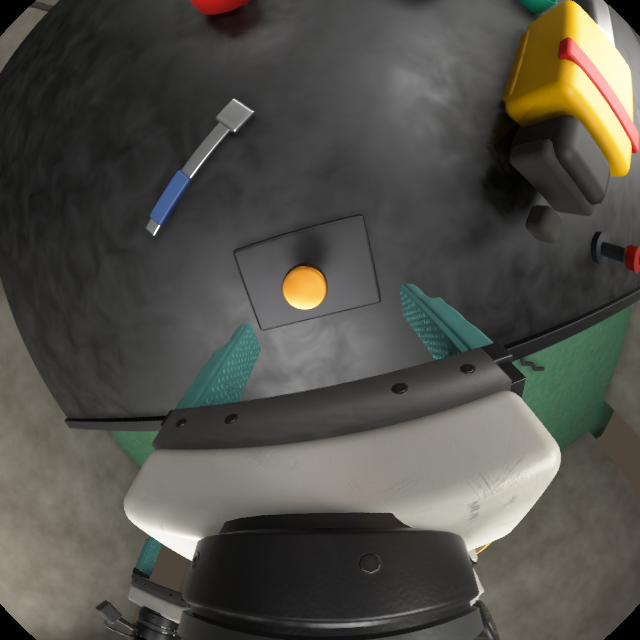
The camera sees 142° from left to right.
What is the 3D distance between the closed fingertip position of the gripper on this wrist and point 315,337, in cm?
9.3

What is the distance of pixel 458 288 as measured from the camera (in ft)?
0.826

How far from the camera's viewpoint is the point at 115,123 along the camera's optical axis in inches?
6.81

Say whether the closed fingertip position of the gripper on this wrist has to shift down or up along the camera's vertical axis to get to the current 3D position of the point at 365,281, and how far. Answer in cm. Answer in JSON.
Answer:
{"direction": "up", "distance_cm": 3.6}

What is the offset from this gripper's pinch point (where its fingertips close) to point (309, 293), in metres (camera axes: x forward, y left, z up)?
(0.017, 0.013, 0.020)

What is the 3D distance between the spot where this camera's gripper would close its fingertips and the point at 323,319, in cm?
8.3

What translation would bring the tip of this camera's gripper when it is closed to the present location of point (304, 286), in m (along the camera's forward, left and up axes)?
(0.015, 0.017, 0.026)

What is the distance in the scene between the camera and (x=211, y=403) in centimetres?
11.1

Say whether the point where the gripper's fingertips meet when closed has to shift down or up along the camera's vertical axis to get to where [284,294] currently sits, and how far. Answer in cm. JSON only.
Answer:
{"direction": "up", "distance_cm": 2.0}

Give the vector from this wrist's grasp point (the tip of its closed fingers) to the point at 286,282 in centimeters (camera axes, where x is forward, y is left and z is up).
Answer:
(1.4, 3.1, 2.9)

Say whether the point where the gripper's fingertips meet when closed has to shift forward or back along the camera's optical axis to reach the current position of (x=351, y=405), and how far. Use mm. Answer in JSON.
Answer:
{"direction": "back", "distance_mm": 120}

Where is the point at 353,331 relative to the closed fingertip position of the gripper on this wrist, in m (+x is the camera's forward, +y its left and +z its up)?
(0.087, -0.031, -0.013)

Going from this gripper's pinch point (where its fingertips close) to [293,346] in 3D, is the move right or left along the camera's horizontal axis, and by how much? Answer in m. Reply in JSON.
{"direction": "left", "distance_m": 0.034}

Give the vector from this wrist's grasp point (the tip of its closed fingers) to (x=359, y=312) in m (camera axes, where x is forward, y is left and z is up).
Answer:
(0.079, -0.036, 0.007)

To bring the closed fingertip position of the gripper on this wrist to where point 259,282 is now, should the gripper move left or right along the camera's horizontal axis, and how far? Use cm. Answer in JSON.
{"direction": "left", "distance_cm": 6.4}

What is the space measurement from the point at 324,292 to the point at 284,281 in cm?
3.3

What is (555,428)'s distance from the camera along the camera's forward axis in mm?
1501

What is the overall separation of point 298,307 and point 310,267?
34 millimetres

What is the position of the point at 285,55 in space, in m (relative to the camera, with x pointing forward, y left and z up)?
(0.158, 0.034, 0.263)

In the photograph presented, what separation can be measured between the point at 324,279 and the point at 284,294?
0.034m
